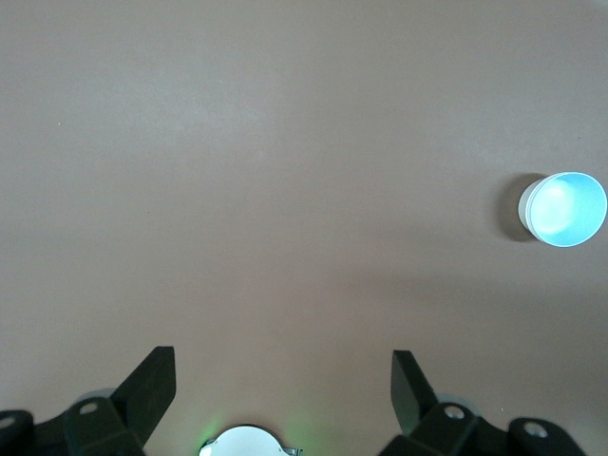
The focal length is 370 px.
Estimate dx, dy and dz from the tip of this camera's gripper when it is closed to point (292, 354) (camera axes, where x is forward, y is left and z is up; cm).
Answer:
(53.1, 1.8, -17.0)

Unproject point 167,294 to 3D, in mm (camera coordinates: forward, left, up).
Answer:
(678, 257, -114)

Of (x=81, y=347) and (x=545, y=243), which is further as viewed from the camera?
(x=81, y=347)

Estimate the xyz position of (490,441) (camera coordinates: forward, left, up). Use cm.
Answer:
(10.1, -5.1, -5.8)

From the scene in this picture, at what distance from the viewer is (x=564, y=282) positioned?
65.8 cm

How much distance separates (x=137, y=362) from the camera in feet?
2.31

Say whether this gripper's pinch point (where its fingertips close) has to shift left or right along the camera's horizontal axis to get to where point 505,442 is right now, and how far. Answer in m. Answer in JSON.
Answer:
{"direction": "right", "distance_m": 0.065}

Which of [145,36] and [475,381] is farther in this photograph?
[475,381]

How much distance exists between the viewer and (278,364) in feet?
2.29

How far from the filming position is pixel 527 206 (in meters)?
0.60

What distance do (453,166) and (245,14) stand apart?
425mm

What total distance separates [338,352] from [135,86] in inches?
23.25

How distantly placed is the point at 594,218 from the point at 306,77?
1.731ft

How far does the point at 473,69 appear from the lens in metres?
0.60

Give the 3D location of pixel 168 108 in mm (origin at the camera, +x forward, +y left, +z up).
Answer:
(618, 234, 208)

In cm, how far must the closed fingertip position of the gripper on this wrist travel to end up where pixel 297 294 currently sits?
51.1

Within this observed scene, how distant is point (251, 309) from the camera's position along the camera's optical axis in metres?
0.68

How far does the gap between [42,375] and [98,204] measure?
0.37m

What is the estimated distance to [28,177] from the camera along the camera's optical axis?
0.64 metres

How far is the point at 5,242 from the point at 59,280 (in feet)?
0.38

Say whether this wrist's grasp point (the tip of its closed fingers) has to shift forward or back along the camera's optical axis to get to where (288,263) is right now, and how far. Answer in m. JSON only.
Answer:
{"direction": "forward", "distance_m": 0.498}

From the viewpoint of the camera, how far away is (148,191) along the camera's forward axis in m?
0.65

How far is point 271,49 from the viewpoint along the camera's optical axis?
1.963 feet

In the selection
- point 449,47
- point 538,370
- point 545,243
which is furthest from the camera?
point 538,370

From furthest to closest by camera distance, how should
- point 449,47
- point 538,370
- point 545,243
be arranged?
point 538,370 → point 545,243 → point 449,47

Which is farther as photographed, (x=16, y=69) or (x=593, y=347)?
(x=593, y=347)

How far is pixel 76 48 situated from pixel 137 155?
0.20 metres
